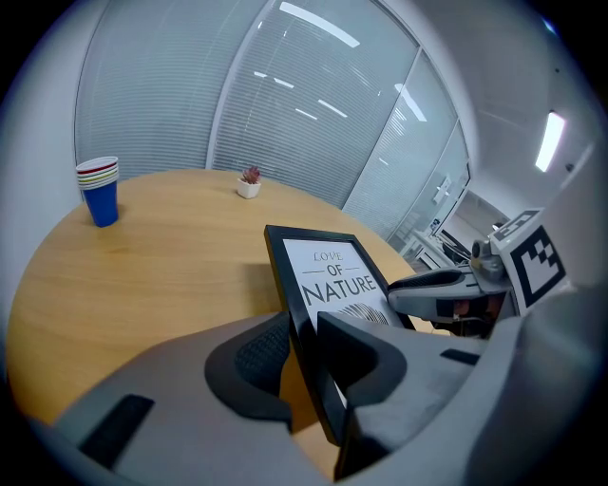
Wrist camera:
Could you estimate how far the surface at (x=200, y=280) is from the camera? approx. 0.153 m
Which one is more in the foreground, the surface at (x=297, y=249) or the surface at (x=389, y=151)? the surface at (x=297, y=249)
distance from camera to the surface at (x=366, y=329)? approx. 0.068 m
Tell me the distance between the surface at (x=338, y=150) and the surface at (x=366, y=329). approx. 1.156 m
Depth to the surface at (x=218, y=270), please. approx. 0.176 m
